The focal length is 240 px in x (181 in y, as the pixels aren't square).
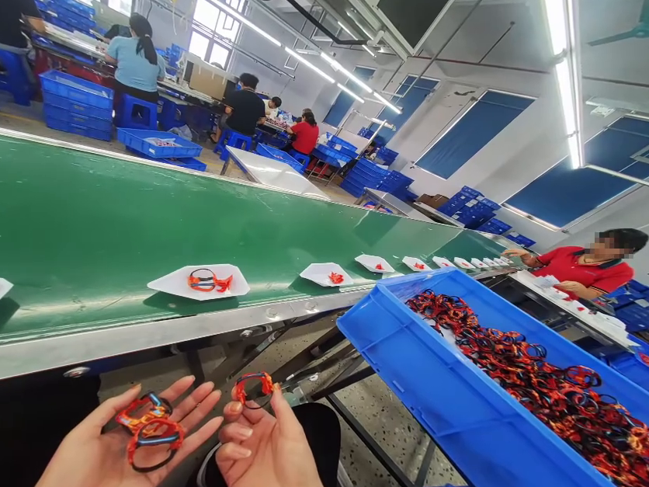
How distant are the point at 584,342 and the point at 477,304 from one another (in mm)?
1776

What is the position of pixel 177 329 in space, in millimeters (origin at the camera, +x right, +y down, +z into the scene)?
(-180, 139, 276)

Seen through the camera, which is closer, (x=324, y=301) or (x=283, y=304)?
(x=283, y=304)

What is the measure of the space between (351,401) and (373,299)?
105.5 centimetres

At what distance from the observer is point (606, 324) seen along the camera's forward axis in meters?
1.454

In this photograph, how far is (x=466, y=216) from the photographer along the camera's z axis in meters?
6.694

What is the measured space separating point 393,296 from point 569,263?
2.216m

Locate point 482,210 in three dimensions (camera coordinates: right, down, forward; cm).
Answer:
(421.4, -116.0, 702.3)

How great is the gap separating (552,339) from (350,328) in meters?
0.454

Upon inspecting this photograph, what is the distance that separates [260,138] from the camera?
420.8 cm

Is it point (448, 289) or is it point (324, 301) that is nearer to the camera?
point (324, 301)

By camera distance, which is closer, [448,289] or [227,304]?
[227,304]

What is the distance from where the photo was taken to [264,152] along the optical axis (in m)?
2.854

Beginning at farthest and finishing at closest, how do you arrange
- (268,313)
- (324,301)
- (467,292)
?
(467,292), (324,301), (268,313)

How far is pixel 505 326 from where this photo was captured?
575mm

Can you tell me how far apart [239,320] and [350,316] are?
18.3 cm

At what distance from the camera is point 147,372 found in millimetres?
756

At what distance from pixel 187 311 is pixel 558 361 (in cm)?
74.9

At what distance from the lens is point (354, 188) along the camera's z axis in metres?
4.975

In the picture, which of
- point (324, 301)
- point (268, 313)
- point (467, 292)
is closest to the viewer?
point (268, 313)

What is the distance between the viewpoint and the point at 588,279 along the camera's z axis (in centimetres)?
178.7

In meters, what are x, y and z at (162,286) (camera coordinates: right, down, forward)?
(-0.222, 0.079, 0.310)

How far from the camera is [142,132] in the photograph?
2.269 metres
